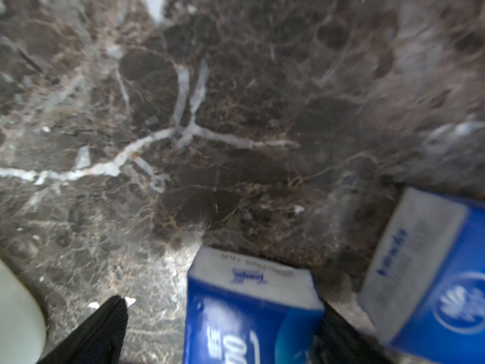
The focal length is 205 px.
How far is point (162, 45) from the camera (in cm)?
8.6
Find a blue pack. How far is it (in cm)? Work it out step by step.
Position in the image: (249, 314)
Opposite edges: (187, 304), (324, 313)
Apparent size = √((324 − 187)² + (313 − 304)²) = 137 px
Real size ≈ 5.2 cm
Distance from the camera = focal length × real size / apparent size = 205 × 5.2 / 137 = 7.8 cm
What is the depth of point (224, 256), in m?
0.098
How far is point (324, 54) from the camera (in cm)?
7.5
